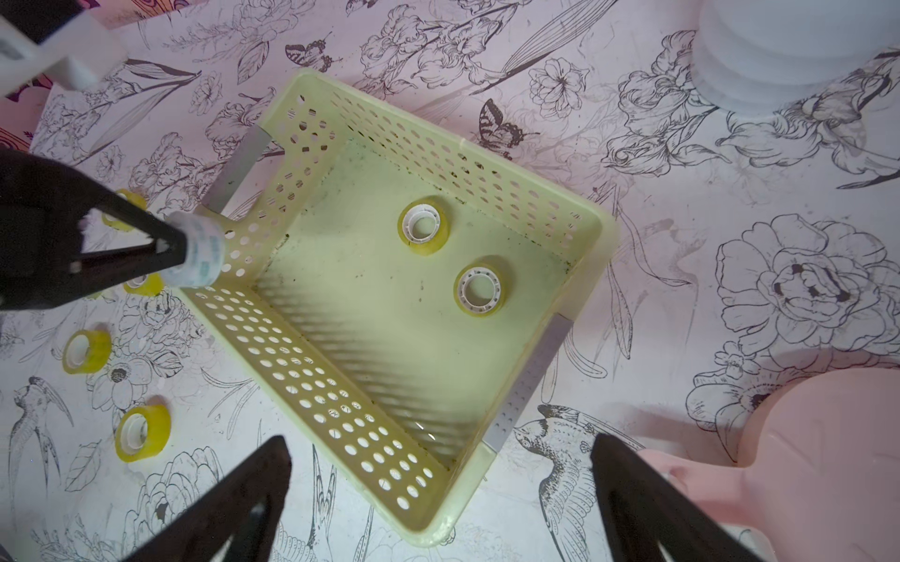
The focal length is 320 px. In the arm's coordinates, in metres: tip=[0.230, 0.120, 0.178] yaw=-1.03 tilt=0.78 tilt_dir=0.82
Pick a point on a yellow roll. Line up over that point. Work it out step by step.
Yellow roll: pixel (420, 209)
Going straight down, the gripper lands at: (484, 419)
Offset right in the image: about -0.066 m
Offset up in the image: about 0.161 m
Image right, in the arm's axes = (cos(yaw), sin(yaw)) = (cos(-1.03), sin(-1.03)) = (0.515, -0.857)
Image up, in the arm's axes = (-sin(yaw), cos(yaw)) = (0.857, 0.515)
Move = offset right * image right + offset up * image up = -0.066 * (0.515, -0.857) + 0.161 * (0.857, 0.515) = (0.104, 0.139) m
Goal = tip + move = (0.230, 0.120) + (0.104, 0.139) = (0.334, 0.259) m
Distance to move = sqrt(0.104^2 + 0.139^2) = 0.174 m
Lined up before the move (within 0.02 m)? 0.174 >= 0.02, so no
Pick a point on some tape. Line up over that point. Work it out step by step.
Tape: pixel (145, 426)
Going straight down, the gripper lands at: (484, 419)
Offset right in the image: about -0.371 m
Offset up in the image: about -0.031 m
Image right, in the arm's axes = (cos(yaw), sin(yaw)) = (cos(-1.03), sin(-1.03)) = (0.515, -0.857)
Image up, in the arm's axes = (-sin(yaw), cos(yaw)) = (0.857, 0.515)
Move = offset right * image right + offset up * image up = -0.371 * (0.515, -0.857) + (-0.031) * (0.857, 0.515) = (-0.218, 0.302) m
Goal = tip + move = (0.230, 0.120) + (-0.218, 0.302) = (0.012, 0.422) m
Distance to move = sqrt((-0.218)^2 + 0.302^2) = 0.372 m
Lined up before the move (within 0.02 m)? 0.372 >= 0.02, so no
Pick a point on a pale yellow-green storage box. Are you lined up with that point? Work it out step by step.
Pale yellow-green storage box: pixel (404, 381)
Going straight down, the gripper lands at: (484, 419)
Offset right in the image: about -0.080 m
Offset up in the image: about 0.016 m
Image right, in the arm's axes = (cos(yaw), sin(yaw)) = (cos(-1.03), sin(-1.03)) = (0.515, -0.857)
Image up, in the arm's axes = (-sin(yaw), cos(yaw)) = (0.857, 0.515)
Move = offset right * image right + offset up * image up = -0.080 * (0.515, -0.857) + 0.016 * (0.857, 0.515) = (-0.027, 0.077) m
Goal = tip + move = (0.230, 0.120) + (-0.027, 0.077) = (0.203, 0.197) m
Distance to move = sqrt((-0.027)^2 + 0.077^2) = 0.082 m
Lined up (within 0.02 m)? 0.082 >= 0.02, so no
